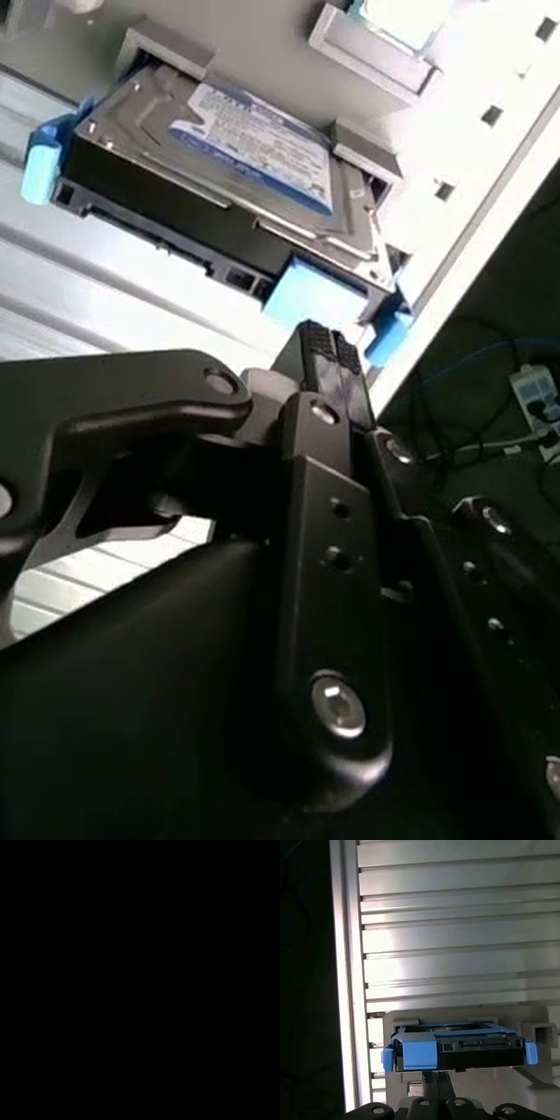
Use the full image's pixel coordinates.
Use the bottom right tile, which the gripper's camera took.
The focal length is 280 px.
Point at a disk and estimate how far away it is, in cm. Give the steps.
Pixel: (480, 1054)
Opposite edges: (383, 1050), (535, 1043)
Apparent size = sqrt((535 - 383)^2 + (1050 - 1043)^2) = 152 px
Actual size ≈ 11.3 cm
Distance = focal length * actual size / apparent size = 280 * 11.3 / 152 = 20.8 cm
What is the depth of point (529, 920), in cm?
37.8
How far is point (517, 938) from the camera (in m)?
0.377
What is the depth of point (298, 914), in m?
1.222
